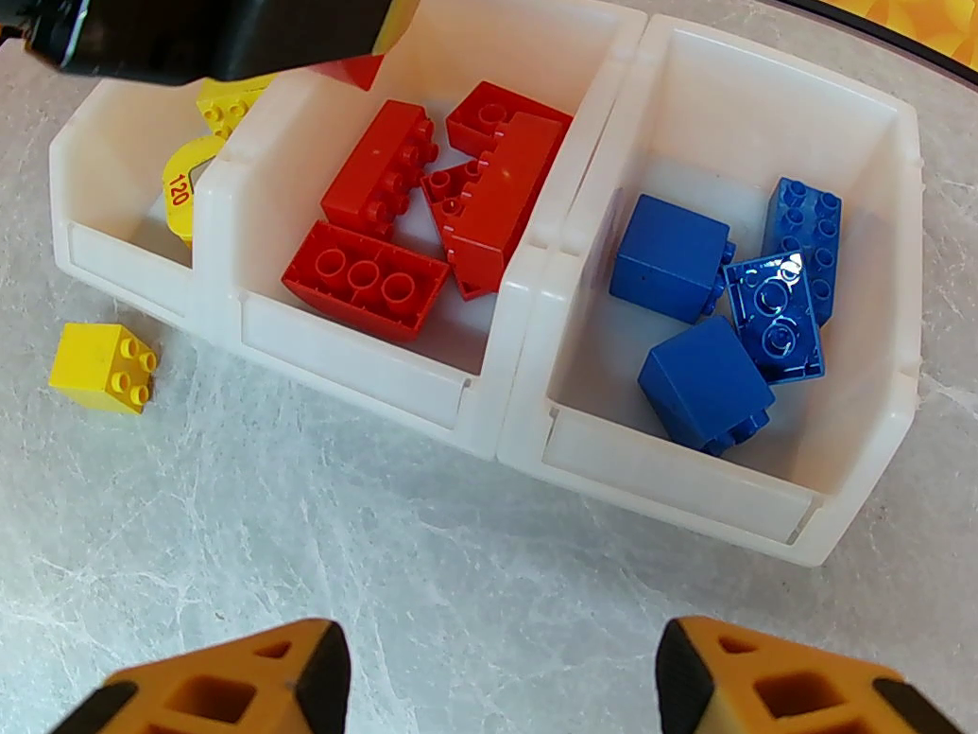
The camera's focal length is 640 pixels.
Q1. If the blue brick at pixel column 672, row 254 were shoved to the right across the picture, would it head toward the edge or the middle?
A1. The edge.

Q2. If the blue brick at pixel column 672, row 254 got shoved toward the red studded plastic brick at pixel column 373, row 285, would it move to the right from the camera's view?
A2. No.

